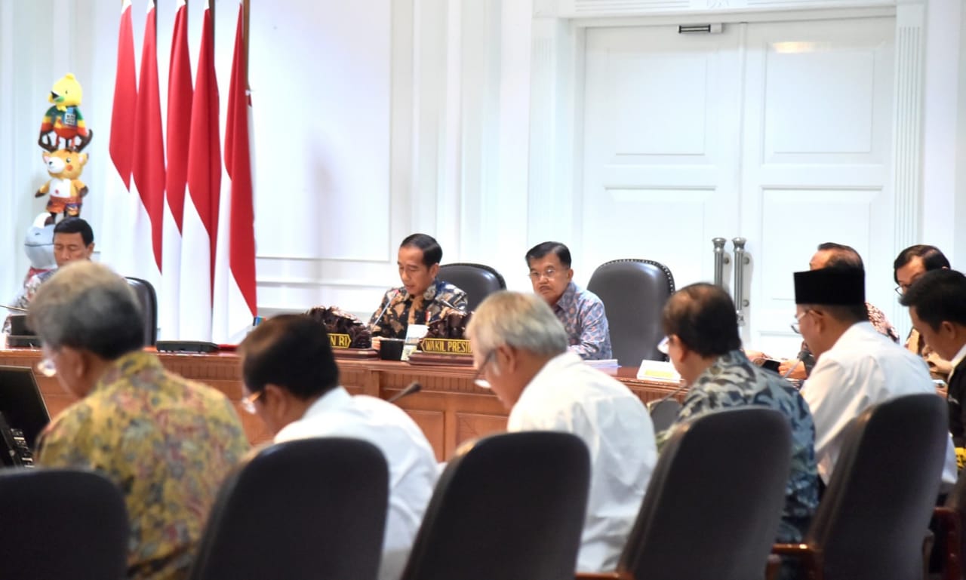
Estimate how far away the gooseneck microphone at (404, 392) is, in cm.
530.9
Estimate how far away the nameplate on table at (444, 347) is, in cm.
835.2
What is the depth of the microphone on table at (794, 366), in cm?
811.7
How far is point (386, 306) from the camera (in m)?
9.949
